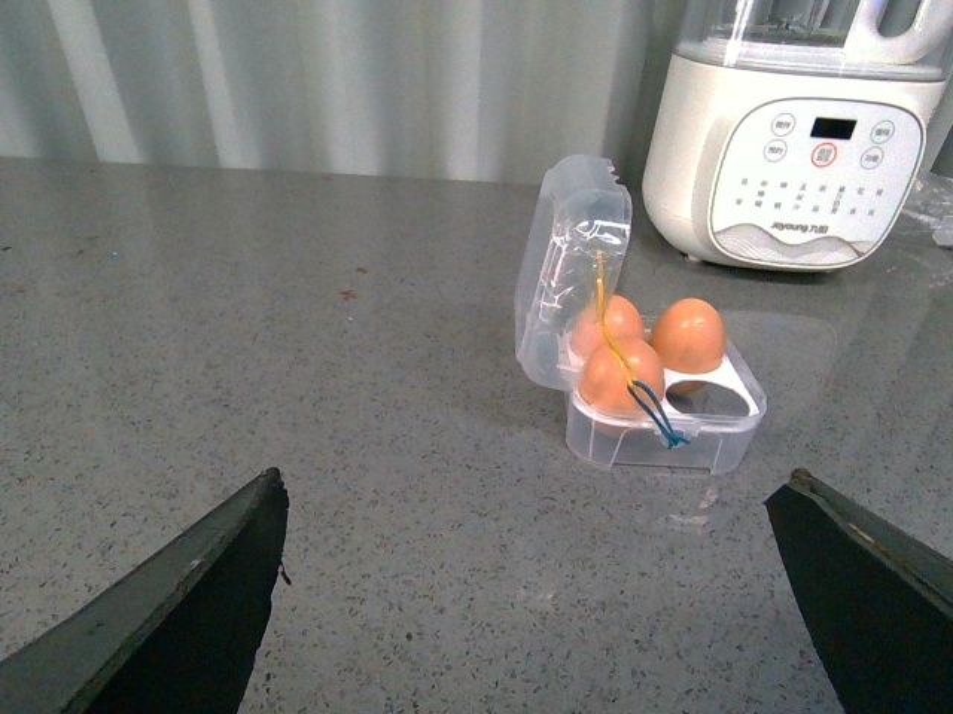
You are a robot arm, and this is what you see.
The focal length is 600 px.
* **camera-to-egg at (x=623, y=320) distance (cm):** 32.5
* **lateral correction for the egg at (x=623, y=320):** right
